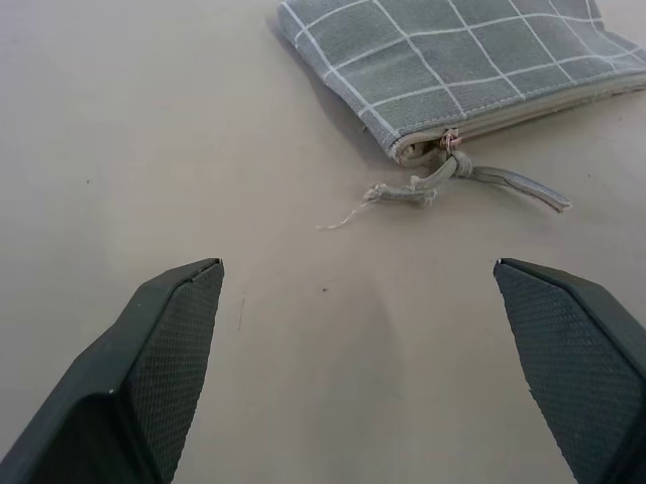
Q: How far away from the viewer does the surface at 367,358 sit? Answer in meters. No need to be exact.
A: 0.12
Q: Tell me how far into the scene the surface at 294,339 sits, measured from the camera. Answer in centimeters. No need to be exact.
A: 12
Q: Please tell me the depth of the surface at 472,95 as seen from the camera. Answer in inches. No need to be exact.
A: 7
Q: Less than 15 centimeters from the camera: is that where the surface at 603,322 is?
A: yes
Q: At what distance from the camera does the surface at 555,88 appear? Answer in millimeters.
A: 197
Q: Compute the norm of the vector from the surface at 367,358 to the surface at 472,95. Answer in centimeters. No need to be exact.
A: 13
